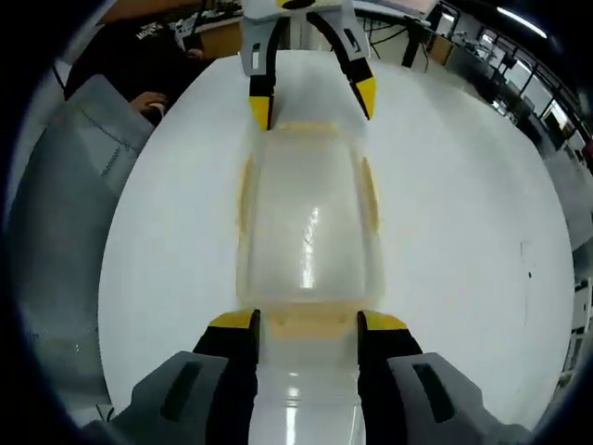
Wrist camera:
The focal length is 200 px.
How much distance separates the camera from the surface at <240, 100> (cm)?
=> Estimated at 22.7 cm.
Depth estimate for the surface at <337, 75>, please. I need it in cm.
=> Depth: 26.1 cm.
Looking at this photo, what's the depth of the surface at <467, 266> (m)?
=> About 0.145 m from the camera.
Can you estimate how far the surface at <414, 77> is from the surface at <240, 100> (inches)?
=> I'd say 15.0 in.
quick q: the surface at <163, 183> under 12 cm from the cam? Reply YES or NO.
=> NO.
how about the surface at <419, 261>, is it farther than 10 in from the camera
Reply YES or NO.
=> NO.
